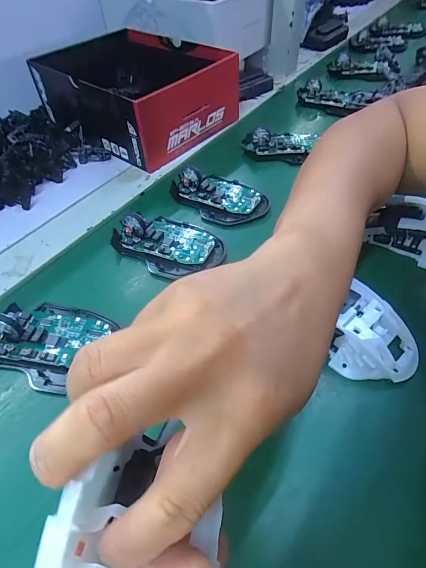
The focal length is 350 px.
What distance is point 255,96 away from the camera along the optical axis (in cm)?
58.5

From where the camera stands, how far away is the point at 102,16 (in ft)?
1.960

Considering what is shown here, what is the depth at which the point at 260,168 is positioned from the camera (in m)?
0.452

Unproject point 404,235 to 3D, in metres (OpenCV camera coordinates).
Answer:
(0.177, -0.045, 0.327)

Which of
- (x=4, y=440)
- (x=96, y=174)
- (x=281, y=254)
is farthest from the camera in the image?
(x=96, y=174)

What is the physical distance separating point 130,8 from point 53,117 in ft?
0.725

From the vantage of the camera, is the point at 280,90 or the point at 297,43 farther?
the point at 297,43

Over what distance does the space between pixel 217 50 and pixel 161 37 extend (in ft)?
0.399

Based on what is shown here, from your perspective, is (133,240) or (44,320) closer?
(44,320)

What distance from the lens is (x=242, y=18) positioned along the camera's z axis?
53.3cm

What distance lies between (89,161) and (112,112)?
8.0 centimetres

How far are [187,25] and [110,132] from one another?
0.755 feet

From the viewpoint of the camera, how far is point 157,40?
0.563 metres

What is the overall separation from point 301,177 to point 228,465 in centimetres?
20.1

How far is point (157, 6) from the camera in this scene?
1.753ft

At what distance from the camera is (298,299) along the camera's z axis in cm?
15.4

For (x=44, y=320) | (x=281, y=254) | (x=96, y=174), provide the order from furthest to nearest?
(x=96, y=174), (x=44, y=320), (x=281, y=254)

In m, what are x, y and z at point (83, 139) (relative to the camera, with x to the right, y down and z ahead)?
(-0.178, -0.197, 0.483)

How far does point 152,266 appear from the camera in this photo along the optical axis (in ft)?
1.148

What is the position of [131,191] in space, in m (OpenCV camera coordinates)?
(-0.099, -0.112, 0.429)

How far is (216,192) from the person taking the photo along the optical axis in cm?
40.4

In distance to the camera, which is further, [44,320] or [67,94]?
[67,94]

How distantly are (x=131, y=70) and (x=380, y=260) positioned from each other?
53.1 cm
